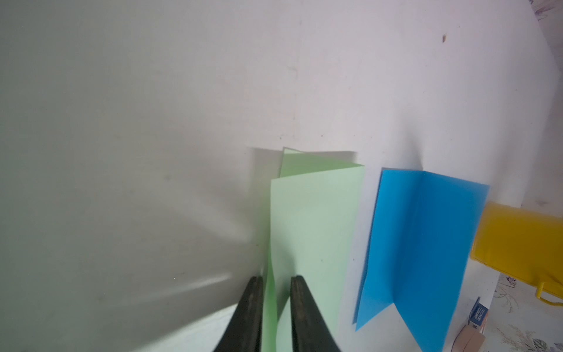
Compute the left/right, up/down and forward/back components of the move to the folded green paper at pixel 317,219, in the hand frame. [cm] Round it.
Right: 2 centimeters, then up: 2 centimeters, then forward: 2 centimeters

